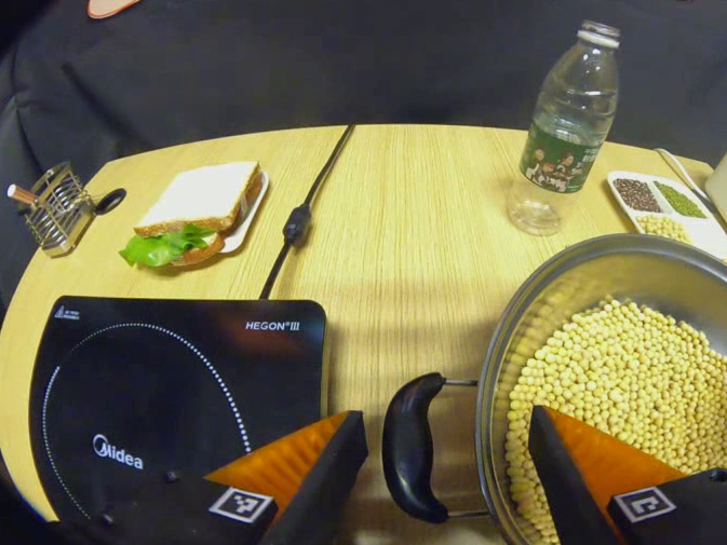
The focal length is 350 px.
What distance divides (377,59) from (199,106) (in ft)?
1.08

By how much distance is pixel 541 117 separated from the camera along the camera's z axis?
0.757 ft

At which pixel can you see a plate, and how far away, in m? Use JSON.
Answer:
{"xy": [244, 226], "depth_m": 0.340}

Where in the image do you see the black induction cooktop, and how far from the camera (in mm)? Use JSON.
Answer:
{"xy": [162, 386], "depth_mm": 188}

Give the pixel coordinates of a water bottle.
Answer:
[567,134]

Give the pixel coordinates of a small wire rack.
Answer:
(53, 215)

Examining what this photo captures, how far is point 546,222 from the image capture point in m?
0.29

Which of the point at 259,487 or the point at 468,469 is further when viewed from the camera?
the point at 468,469

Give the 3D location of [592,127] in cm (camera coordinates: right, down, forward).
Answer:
(17.3, -13.4, 20.6)

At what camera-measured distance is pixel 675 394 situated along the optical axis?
16.0cm

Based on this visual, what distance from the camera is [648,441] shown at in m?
0.15

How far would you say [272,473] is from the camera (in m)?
0.10

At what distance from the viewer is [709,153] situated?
1.349ft

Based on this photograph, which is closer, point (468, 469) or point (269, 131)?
point (468, 469)

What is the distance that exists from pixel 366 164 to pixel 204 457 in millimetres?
387

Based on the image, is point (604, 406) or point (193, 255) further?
point (193, 255)

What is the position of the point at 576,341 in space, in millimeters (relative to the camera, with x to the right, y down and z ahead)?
(146, 56, 203)

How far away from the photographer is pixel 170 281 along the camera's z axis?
1.045ft

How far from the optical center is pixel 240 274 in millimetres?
314

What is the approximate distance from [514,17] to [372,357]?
1.742 feet

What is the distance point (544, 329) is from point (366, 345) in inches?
5.07

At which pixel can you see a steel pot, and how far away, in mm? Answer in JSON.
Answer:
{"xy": [670, 260], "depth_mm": 179}
